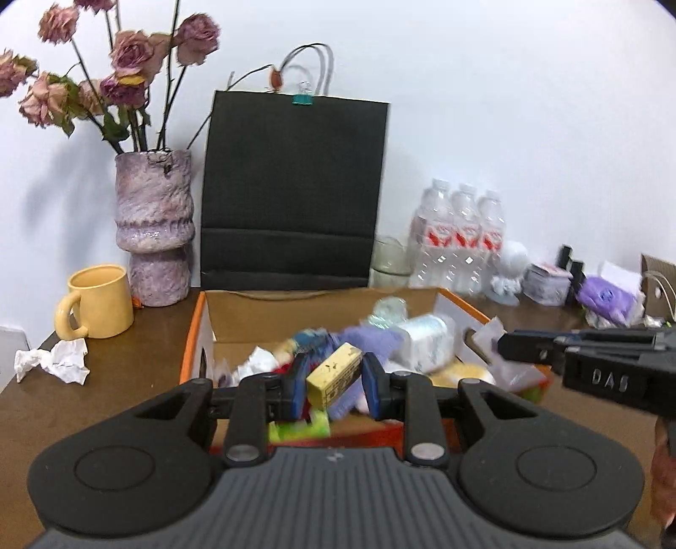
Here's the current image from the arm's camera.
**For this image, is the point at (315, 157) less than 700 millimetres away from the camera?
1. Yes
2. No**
1. Yes

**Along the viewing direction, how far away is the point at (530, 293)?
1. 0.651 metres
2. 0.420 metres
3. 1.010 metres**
1. 0.651 metres

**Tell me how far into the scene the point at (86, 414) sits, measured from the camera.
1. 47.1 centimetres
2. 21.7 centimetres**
2. 21.7 centimetres

